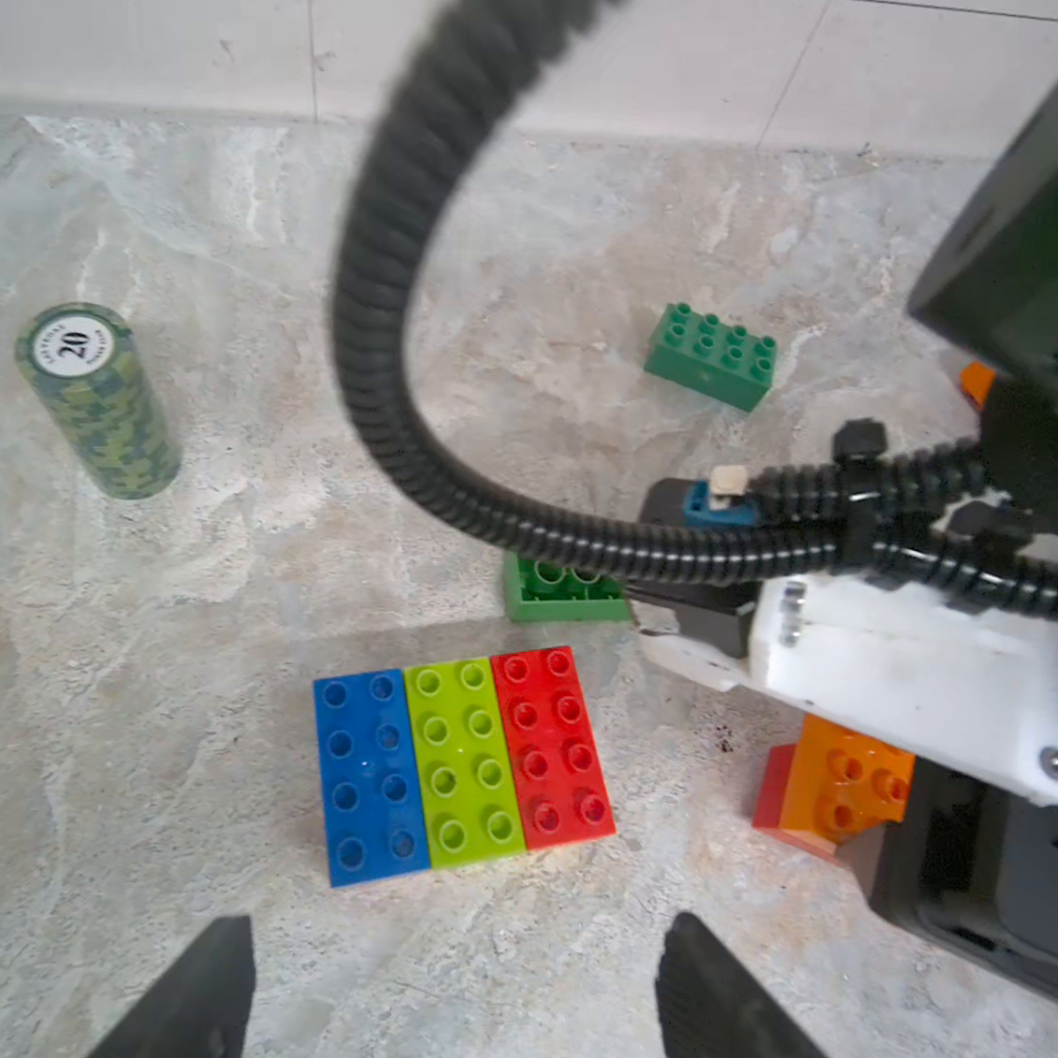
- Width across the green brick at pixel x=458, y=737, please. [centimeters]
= 3.0
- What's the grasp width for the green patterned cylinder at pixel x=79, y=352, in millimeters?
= 36
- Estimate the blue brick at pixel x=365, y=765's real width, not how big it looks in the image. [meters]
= 0.030
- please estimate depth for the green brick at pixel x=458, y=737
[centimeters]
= 21.1
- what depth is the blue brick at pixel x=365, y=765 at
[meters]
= 0.202
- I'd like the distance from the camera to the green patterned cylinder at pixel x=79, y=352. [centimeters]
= 22.2
